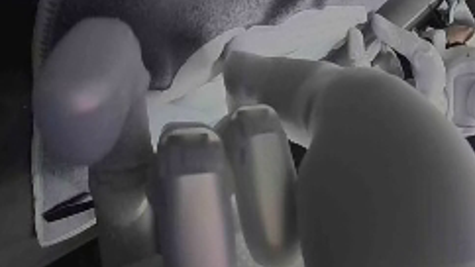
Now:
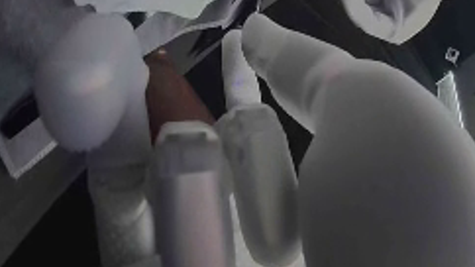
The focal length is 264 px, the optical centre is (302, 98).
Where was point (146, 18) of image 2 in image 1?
hidden
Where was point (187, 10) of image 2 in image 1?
hidden
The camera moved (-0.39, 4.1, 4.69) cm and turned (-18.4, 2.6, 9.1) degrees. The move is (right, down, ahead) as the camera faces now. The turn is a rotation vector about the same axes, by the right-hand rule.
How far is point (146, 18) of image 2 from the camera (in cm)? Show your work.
Same point in image 1: hidden, so can't triangulate
Estimated depth ≈ 18.1 cm
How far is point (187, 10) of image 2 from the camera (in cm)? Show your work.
Same point in image 1: hidden, so can't triangulate
Estimated depth ≈ 22.3 cm
